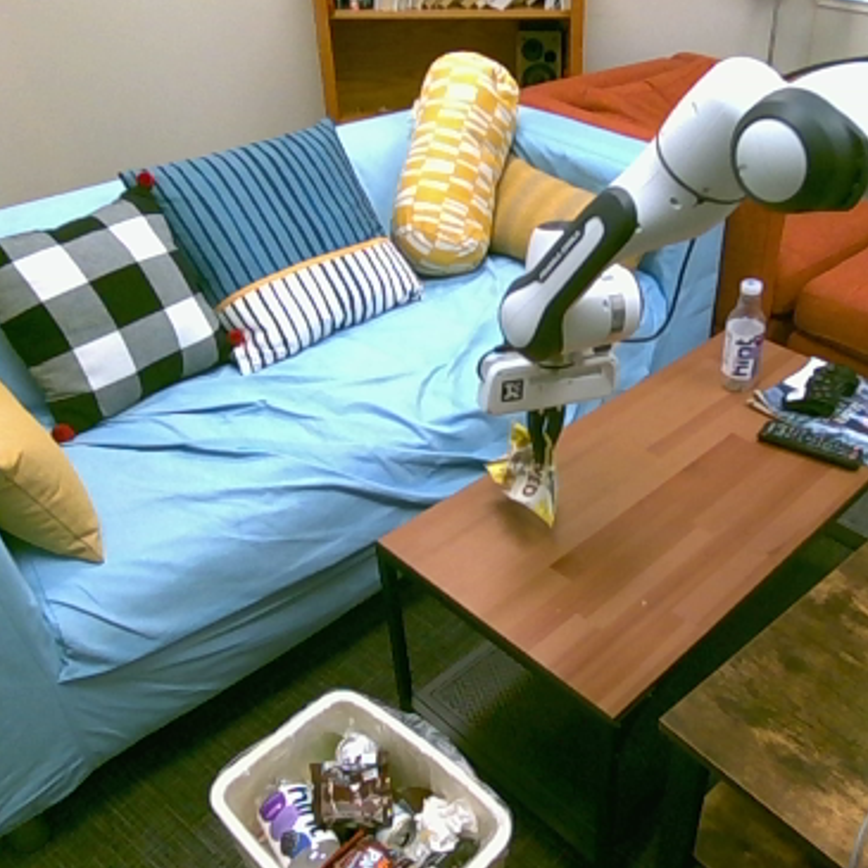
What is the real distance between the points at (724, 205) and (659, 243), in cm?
7.7
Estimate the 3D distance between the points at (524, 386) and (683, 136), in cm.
45.0
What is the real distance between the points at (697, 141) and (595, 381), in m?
0.468
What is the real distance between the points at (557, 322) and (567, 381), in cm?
23.4
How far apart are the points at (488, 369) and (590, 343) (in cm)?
17.5
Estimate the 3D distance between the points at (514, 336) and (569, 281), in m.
0.107
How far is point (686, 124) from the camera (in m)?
0.911
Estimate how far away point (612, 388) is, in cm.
133.1
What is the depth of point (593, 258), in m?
1.000
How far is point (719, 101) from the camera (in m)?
0.877
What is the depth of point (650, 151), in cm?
96.4
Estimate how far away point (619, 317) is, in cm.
113.4
